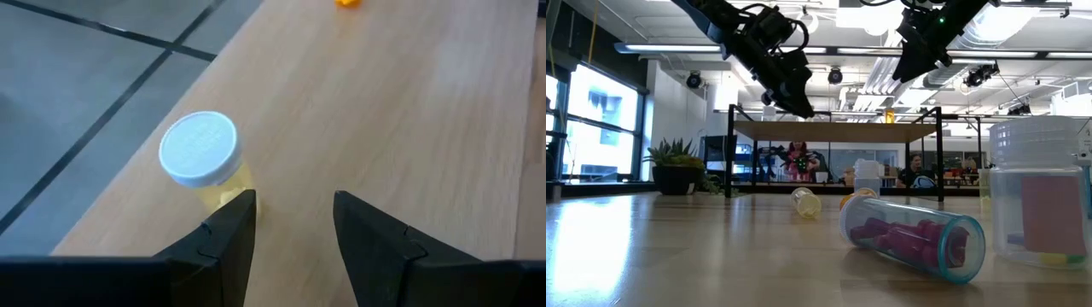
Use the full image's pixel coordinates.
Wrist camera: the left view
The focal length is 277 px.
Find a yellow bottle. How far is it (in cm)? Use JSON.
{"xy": [200, 158], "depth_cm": 8.5}
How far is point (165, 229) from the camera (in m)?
0.140
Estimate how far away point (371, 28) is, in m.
0.197
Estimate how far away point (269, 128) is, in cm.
16.4
